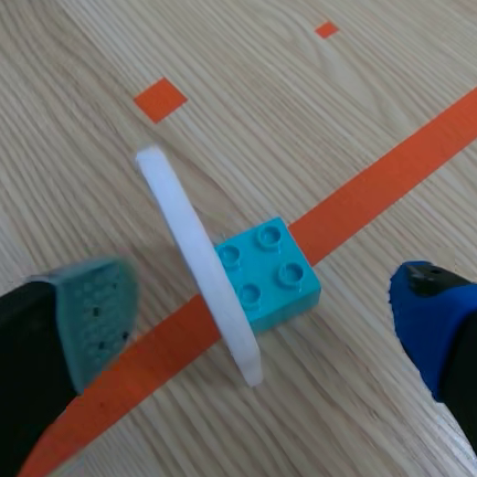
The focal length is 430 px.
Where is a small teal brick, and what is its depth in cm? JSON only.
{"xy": [271, 275], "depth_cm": 14.8}
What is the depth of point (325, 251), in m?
0.176
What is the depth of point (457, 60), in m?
0.211
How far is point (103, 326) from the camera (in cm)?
10.9
